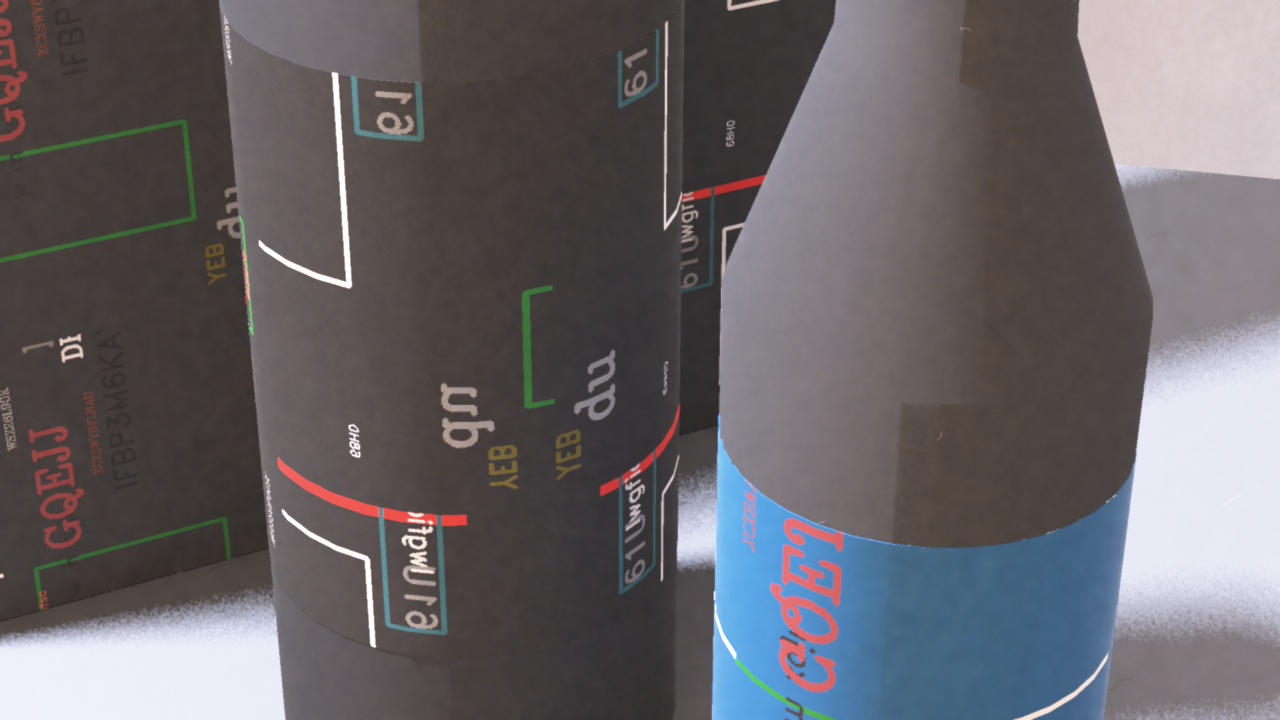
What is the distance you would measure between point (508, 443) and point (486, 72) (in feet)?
0.221

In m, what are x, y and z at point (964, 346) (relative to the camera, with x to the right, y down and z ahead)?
(0.042, -0.002, 0.327)

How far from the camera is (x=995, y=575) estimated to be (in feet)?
1.128

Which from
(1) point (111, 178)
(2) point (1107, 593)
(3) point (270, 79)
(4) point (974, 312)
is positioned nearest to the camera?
(4) point (974, 312)

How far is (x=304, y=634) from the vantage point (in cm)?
45.5

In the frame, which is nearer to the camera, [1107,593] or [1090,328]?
[1090,328]

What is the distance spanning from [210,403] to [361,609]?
88mm

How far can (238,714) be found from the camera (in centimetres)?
49.0

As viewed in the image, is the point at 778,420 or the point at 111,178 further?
the point at 111,178

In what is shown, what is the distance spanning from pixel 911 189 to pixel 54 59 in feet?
0.655

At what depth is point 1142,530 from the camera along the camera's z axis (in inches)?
21.37

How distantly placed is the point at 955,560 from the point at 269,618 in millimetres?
212

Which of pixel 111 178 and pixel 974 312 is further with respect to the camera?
pixel 111 178

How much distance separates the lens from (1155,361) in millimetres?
602

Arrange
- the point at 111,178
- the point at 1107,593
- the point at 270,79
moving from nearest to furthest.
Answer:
the point at 1107,593 → the point at 270,79 → the point at 111,178

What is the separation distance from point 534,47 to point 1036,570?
11.0 centimetres

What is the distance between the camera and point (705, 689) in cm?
49.6

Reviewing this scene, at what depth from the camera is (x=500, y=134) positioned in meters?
0.389

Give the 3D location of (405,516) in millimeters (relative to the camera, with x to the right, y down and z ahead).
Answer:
(-39, 26, 426)

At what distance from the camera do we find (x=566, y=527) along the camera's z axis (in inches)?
16.99

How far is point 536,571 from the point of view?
433 mm

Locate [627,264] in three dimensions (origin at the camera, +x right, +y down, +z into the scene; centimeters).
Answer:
(-0.2, -1.6, 41.4)

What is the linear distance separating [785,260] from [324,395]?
0.111 metres
